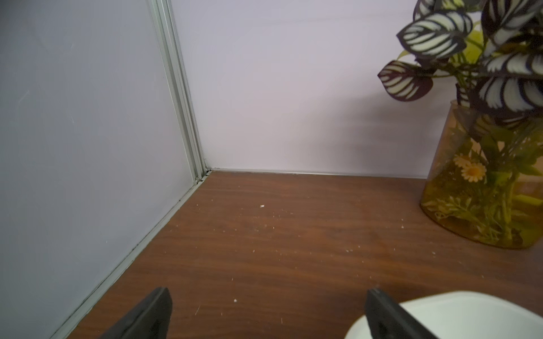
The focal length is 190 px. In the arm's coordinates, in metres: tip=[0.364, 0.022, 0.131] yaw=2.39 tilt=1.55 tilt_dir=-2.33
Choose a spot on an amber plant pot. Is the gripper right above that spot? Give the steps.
Amber plant pot: pixel (482, 182)
Spot straight below the gripper: below the image
Gap right in the image ≈ 0.288 m
Gap up in the image ≈ 0.171 m
Image right, in the arm's axes = (cos(yaw), sin(yaw)) = (cos(2.39), sin(2.39)) = (-0.731, 0.683)
Image up, in the arm's axes = (-sin(yaw), cos(yaw)) = (-0.683, -0.731)
Move = gap right · image right + gap up · image up = 0.288 · (-0.731, 0.683) + 0.171 · (-0.683, -0.731) = (-0.327, 0.072) m
New position = tip + move = (0.364, 0.022) + (-0.327, 0.072) = (0.037, 0.094) m
Length of the move = √((-0.327)² + 0.072²) = 0.335 m
Lined up (within 0.02 m)? 0.335 ≥ 0.02, so no
